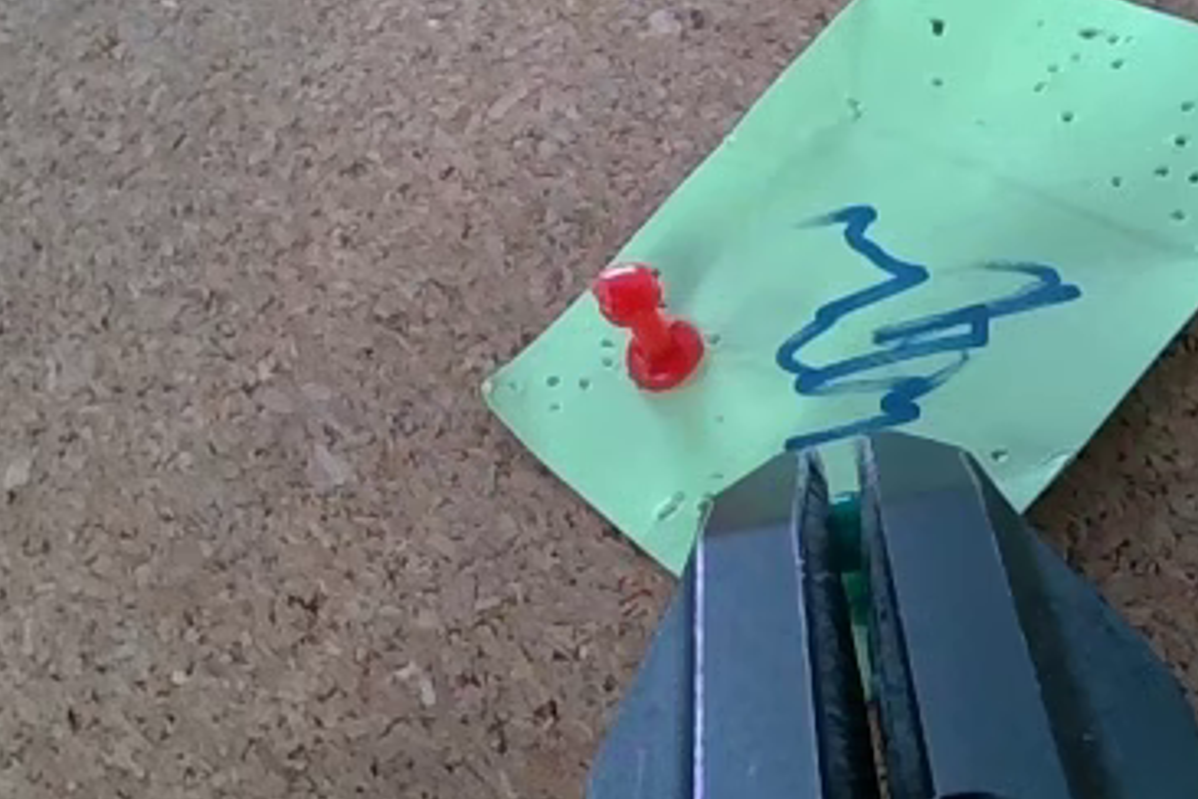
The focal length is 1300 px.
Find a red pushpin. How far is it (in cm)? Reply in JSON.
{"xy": [646, 335], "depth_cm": 12.8}
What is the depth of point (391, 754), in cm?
12.4
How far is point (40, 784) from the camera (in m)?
0.128
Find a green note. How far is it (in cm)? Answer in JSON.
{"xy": [957, 279], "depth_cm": 12.1}
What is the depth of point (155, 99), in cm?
16.3
